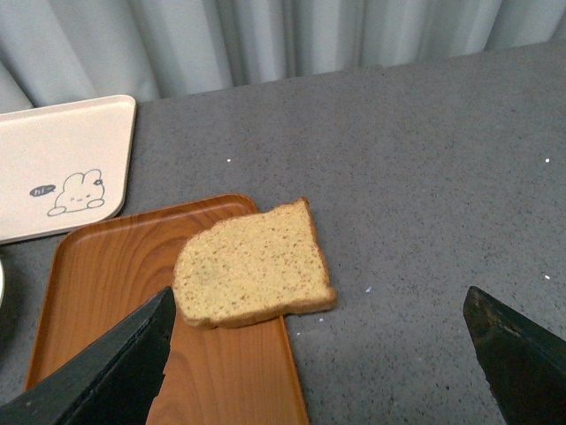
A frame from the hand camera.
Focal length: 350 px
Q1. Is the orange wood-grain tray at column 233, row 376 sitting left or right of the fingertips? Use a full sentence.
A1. With respect to the fingers, the orange wood-grain tray at column 233, row 376 is located on the left.

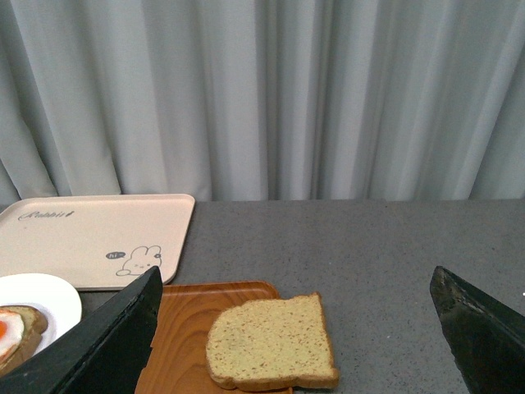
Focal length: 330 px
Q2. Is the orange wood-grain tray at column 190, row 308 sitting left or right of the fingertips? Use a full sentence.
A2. With respect to the fingers, the orange wood-grain tray at column 190, row 308 is located on the left.

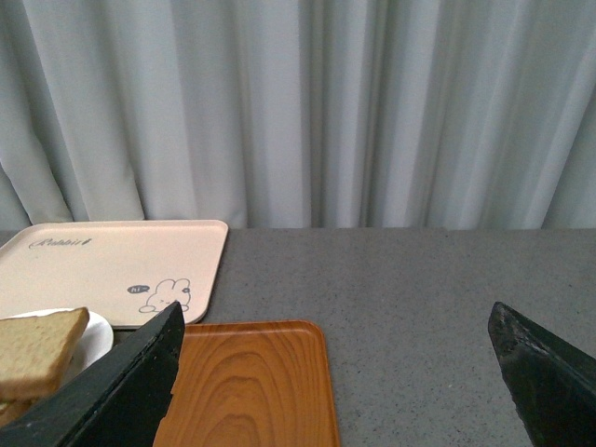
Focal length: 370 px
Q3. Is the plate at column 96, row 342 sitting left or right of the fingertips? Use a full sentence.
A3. With respect to the fingers, the plate at column 96, row 342 is located on the left.

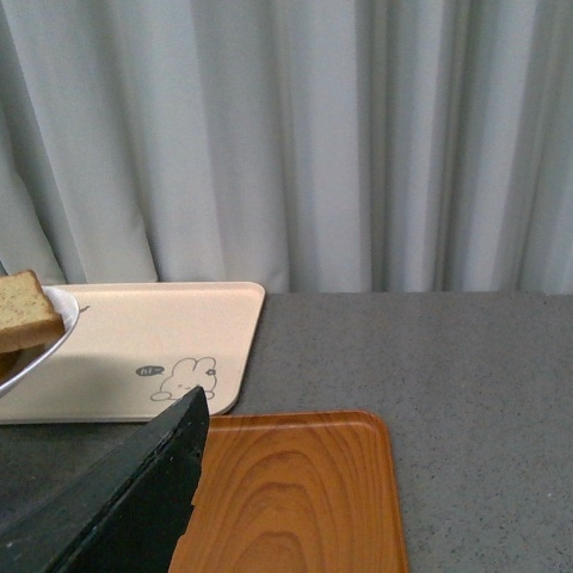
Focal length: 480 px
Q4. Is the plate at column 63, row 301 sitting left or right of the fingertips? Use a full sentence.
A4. With respect to the fingers, the plate at column 63, row 301 is located on the left.

